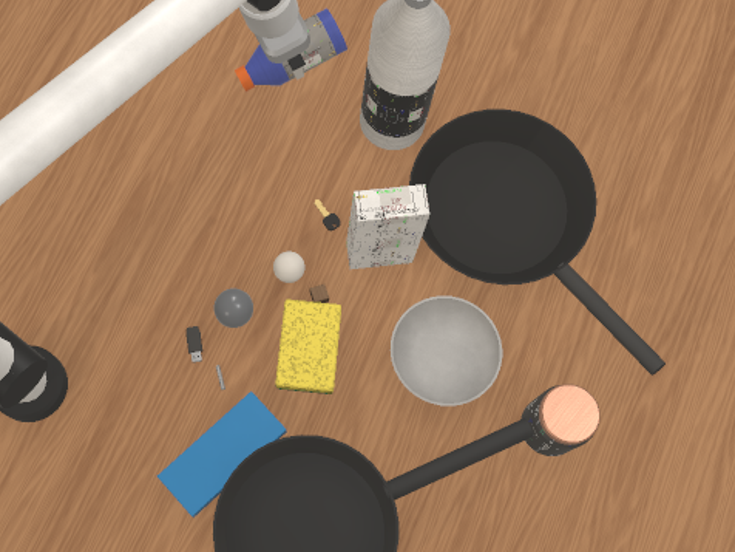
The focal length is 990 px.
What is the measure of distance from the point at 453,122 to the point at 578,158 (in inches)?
6.60

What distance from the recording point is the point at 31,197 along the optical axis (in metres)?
1.267

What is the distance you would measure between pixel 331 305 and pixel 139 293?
0.800 ft

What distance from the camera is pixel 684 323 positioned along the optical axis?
1276 mm

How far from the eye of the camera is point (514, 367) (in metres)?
1.245

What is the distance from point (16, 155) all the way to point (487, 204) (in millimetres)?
679

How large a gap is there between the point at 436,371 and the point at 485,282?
127 mm

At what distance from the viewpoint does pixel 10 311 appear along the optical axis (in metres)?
1.221

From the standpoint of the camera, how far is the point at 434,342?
1243 mm

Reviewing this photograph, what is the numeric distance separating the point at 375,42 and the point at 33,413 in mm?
587

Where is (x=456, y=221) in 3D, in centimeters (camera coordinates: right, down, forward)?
(11.5, -7.0, 129.2)

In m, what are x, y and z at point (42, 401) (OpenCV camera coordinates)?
(-0.385, 0.148, 1.157)

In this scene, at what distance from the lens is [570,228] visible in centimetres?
129.0

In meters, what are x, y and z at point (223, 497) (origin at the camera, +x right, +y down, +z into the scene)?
(-0.157, 0.240, 1.070)

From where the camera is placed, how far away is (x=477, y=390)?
1.210 m

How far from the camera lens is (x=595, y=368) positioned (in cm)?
125.1

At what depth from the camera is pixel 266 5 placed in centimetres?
96.3
